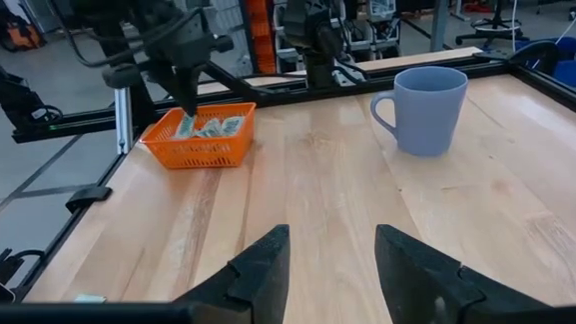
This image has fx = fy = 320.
**Question:** In the tool frame, what's the up-or-down component of the offset to the blue cup from the tool axis? Use m. Return JSON. Use signs: + is down.
**Answer:** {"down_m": -0.020}

**Question:** How far must I translate sideways so my jaws align with the basket at (197, 151)? Use m. Return JSON. Use signs: + is right.
**Answer:** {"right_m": -0.161}

**Question:** How far sideways must you move the gripper to be aligned with the blue cup? Use m. Return JSON. Use signs: + is right.
**Answer:** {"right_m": 0.139}

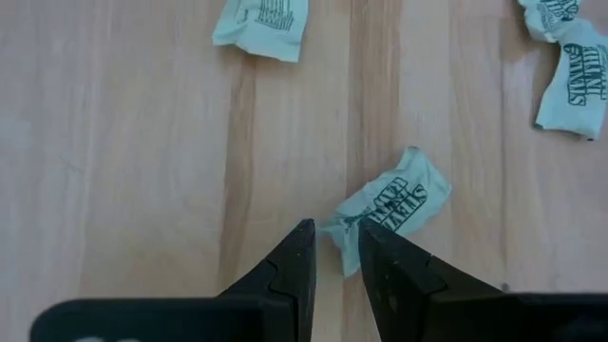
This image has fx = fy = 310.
**Question:** In the tool frame, what's the up-or-down component of the offset to the pale green-and-white Stevia sachet at (573, 104) from the tool axis? Use m. Return JSON. Count down as positive.
**Answer:** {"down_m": -0.038}

**Question:** How far must I translate sideways so my jaws align with the pale green Stevia sachet at (260, 24)? Use m. Return JSON. Use signs: + is right.
**Answer:** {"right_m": -0.028}

**Question:** How far sideways must you move the gripper to be aligned with the pale green-and-white Stevia sachet at (573, 104)? Use m. Return JSON. Count right as positive.
**Answer:** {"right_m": 0.109}

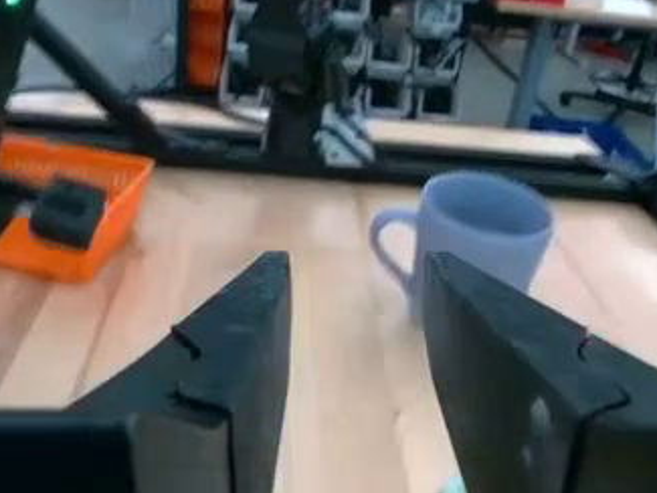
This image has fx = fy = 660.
**Question:** How far must I translate sideways so my jaws align with the blue cup? Use m. Return JSON. Count right as positive.
**Answer:** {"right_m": 0.115}

